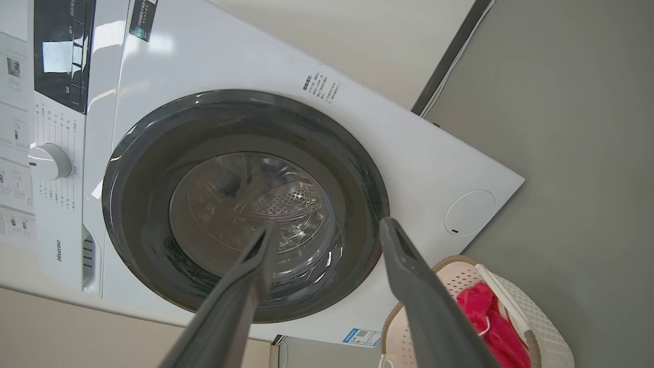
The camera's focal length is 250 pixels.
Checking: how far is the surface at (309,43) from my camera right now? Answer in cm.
approx. 80.8 centimetres
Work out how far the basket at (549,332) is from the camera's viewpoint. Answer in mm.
approx. 323 millimetres
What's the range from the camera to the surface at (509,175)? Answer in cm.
approx. 50.1 centimetres
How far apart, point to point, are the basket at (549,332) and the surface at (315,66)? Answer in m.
approx. 0.486 metres
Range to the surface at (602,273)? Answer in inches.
approx. 14.0 inches
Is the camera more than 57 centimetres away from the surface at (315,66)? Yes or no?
no
